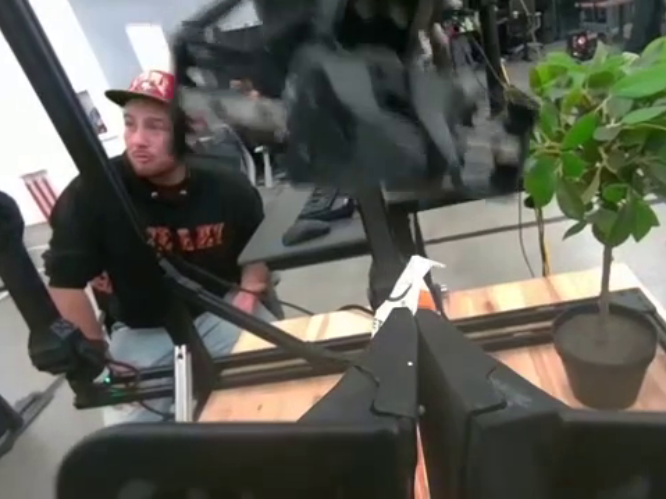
Give me the depth of the spot at pixel (43, 288). Answer: Approx. 80.4cm
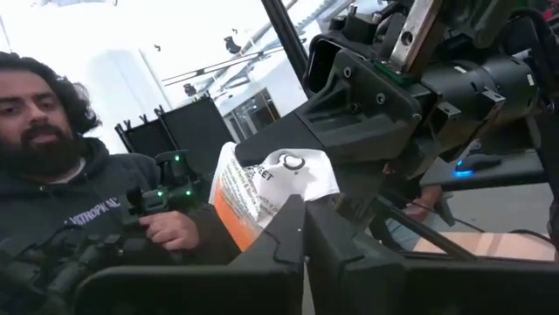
Give me the depth of the person at (60, 175). Answer: Approx. 58.2cm
